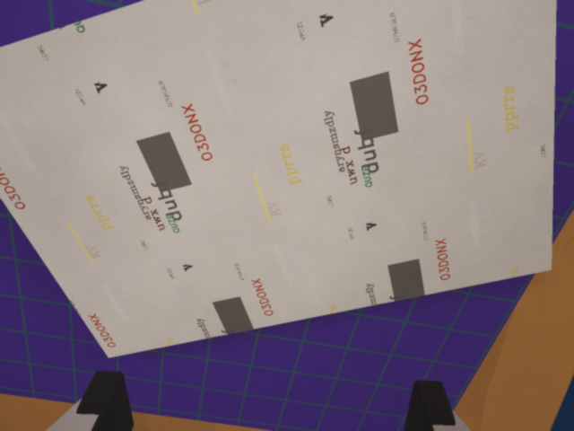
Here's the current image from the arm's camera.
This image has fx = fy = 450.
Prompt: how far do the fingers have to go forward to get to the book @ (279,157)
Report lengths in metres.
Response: 0.11

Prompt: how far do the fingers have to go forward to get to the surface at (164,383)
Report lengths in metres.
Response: 0.14

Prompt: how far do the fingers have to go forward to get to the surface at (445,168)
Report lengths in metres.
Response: 0.11

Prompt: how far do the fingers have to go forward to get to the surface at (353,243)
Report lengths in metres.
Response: 0.11

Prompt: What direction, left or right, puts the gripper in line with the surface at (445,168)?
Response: right

